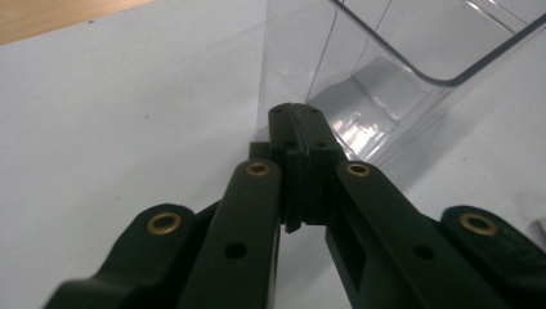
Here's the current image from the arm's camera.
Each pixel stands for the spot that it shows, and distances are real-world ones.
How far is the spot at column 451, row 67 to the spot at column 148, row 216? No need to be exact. Roughly 24 centimetres
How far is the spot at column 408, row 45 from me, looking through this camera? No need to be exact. Roughly 22 centimetres
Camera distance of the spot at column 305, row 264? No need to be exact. Roughly 13 centimetres
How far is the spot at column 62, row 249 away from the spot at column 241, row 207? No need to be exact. Roughly 11 centimetres
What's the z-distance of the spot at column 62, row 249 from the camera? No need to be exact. Roughly 12 centimetres
